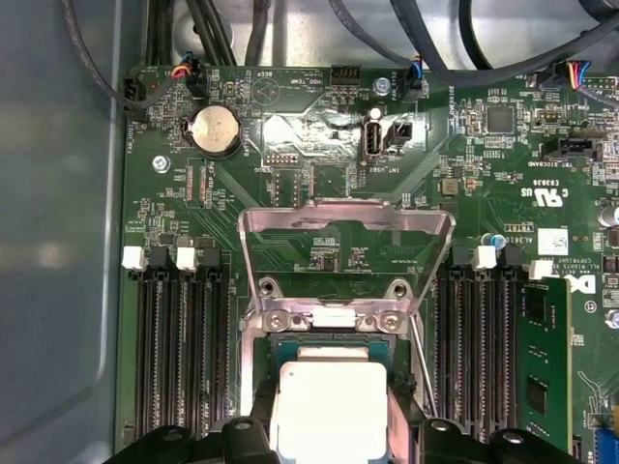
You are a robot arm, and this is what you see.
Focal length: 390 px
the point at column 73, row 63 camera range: 13.1 cm
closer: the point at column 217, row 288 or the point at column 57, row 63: The point at column 57, row 63
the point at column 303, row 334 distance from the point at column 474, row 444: 7.3 cm
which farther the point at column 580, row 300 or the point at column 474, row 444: The point at column 580, row 300
